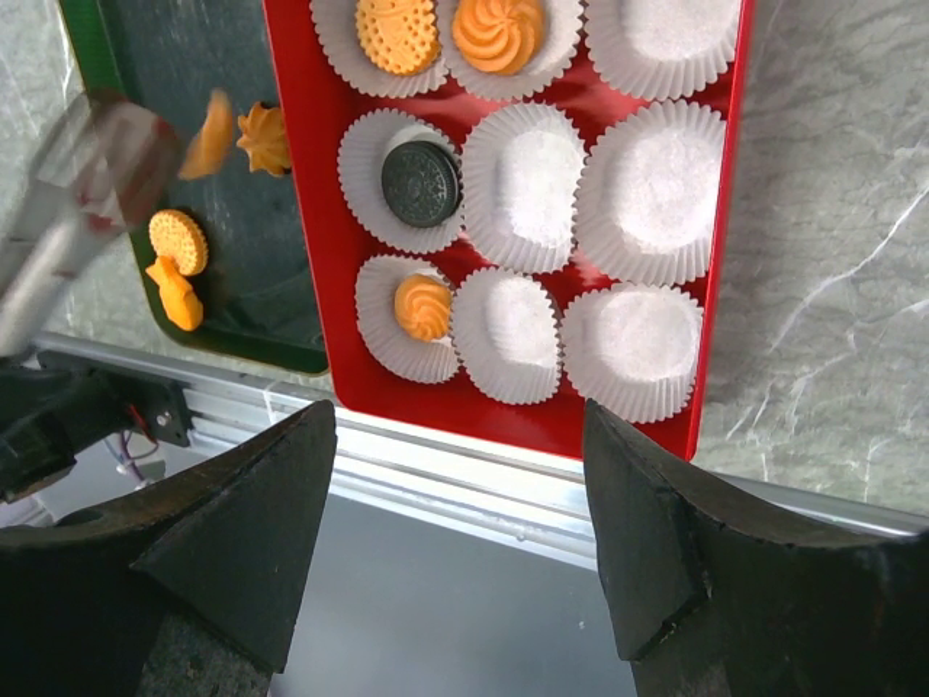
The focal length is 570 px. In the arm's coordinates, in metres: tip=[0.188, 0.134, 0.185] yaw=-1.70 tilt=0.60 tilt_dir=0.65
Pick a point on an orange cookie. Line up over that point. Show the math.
Orange cookie: at (398, 35)
Going straight down, the gripper lands at: (606, 254)
Offset right in the image ~ -0.113 m
Offset up in the image ~ 0.095 m
Image right, in the arm's axes = (cos(yaw), sin(yaw)) = (cos(-1.70), sin(-1.70)) = (-0.129, -0.992)
Image up, in the arm's axes = (-sin(yaw), cos(yaw)) = (0.992, -0.129)
Move = offset right * image right + offset up * image up = -0.113 * (-0.129, -0.992) + 0.095 * (0.992, -0.129) = (0.109, 0.100) m
New position = tip + move = (0.188, 0.134) + (0.109, 0.100) = (0.297, 0.234) m
Length of the move = sqrt(0.109**2 + 0.100**2) = 0.148 m
Lined up before moving (within 0.02 m)? 0.148 >= 0.02, so no
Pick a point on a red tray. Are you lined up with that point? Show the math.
Red tray: at (321, 105)
Going straight down, the gripper lands at: (606, 254)
Offset right in the image ~ -0.147 m
Offset up in the image ~ 0.064 m
Image right, in the arm's axes = (cos(yaw), sin(yaw)) = (cos(-1.70), sin(-1.70)) = (-0.129, -0.992)
Image up, in the arm's axes = (-sin(yaw), cos(yaw)) = (0.992, -0.129)
Move = offset right * image right + offset up * image up = -0.147 * (-0.129, -0.992) + 0.064 * (0.992, -0.129) = (0.082, 0.138) m
New position = tip + move = (0.188, 0.134) + (0.082, 0.138) = (0.270, 0.272) m
Length of the move = sqrt(0.082**2 + 0.138**2) = 0.161 m
Lined up (within 0.02 m)? 0.161 >= 0.02, so no
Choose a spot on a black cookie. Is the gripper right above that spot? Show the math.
Black cookie: at (421, 188)
Going straight down, the gripper lands at: (606, 254)
Offset right in the image ~ -0.103 m
Offset up in the image ~ 0.022 m
Image right, in the arm's axes = (cos(yaw), sin(yaw)) = (cos(-1.70), sin(-1.70)) = (-0.129, -0.992)
Image up, in the arm's axes = (-sin(yaw), cos(yaw)) = (0.992, -0.129)
Move = offset right * image right + offset up * image up = -0.103 * (-0.129, -0.992) + 0.022 * (0.992, -0.129) = (0.035, 0.099) m
New position = tip + move = (0.188, 0.134) + (0.035, 0.099) = (0.223, 0.233) m
Length of the move = sqrt(0.035**2 + 0.099**2) = 0.105 m
Lined up (within 0.02 m)? 0.105 >= 0.02, so no
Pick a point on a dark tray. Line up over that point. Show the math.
Dark tray: at (163, 54)
Going straight down, the gripper lands at: (606, 254)
Offset right in the image ~ -0.298 m
Offset up in the image ~ 0.089 m
Image right, in the arm's axes = (cos(yaw), sin(yaw)) = (cos(-1.70), sin(-1.70)) = (-0.129, -0.992)
Image up, in the arm's axes = (-sin(yaw), cos(yaw)) = (0.992, -0.129)
Move = offset right * image right + offset up * image up = -0.298 * (-0.129, -0.992) + 0.089 * (0.992, -0.129) = (0.127, 0.284) m
New position = tip + move = (0.188, 0.134) + (0.127, 0.284) = (0.315, 0.418) m
Length of the move = sqrt(0.127**2 + 0.284**2) = 0.311 m
Lined up before moving (within 0.02 m)? 0.311 >= 0.02, so no
